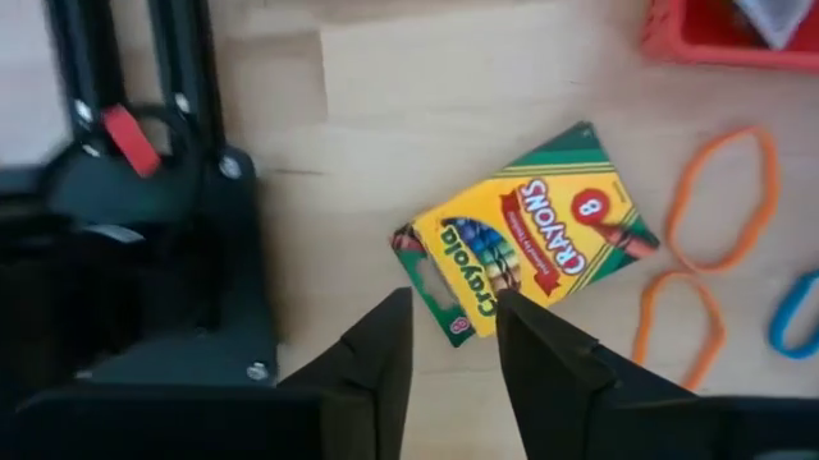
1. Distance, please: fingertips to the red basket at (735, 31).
18 cm
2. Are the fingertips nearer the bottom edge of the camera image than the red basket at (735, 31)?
Yes
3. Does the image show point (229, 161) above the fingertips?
Yes
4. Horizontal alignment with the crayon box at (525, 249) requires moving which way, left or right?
Right
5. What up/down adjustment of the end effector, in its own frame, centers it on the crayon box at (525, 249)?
2 cm down
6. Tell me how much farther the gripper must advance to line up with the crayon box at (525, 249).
9 cm
